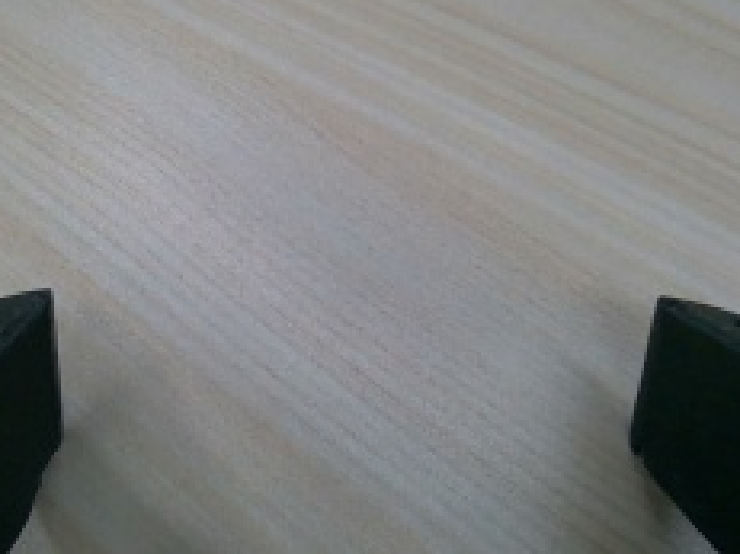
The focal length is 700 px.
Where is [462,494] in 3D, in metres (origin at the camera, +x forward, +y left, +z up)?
(0.102, -0.013, -0.031)

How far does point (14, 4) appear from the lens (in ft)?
0.450

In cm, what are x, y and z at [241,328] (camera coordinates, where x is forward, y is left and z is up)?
(11.0, 2.1, -0.8)

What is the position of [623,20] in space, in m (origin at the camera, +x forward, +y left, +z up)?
(0.152, -0.052, 0.053)

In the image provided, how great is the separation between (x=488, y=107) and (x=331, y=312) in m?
0.053

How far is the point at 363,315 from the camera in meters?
0.113

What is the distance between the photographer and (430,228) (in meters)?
0.122

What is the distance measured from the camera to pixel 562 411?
0.110m

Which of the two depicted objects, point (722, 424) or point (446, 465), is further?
point (446, 465)

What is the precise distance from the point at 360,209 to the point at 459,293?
22mm

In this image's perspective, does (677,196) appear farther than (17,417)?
Yes

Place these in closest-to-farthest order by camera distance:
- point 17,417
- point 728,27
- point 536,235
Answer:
point 17,417 < point 536,235 < point 728,27

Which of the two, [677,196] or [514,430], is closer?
[514,430]

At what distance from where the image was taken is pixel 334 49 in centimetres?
14.0

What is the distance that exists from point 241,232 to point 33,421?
52mm

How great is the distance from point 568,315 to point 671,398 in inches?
1.25

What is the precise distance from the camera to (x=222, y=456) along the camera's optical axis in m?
0.100

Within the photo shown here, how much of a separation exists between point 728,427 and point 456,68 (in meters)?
0.087

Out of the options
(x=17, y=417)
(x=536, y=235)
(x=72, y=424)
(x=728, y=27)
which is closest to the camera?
(x=17, y=417)

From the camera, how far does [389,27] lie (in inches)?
5.68

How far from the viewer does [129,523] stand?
0.309ft

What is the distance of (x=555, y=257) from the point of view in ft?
0.403

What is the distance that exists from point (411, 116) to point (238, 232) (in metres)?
0.041
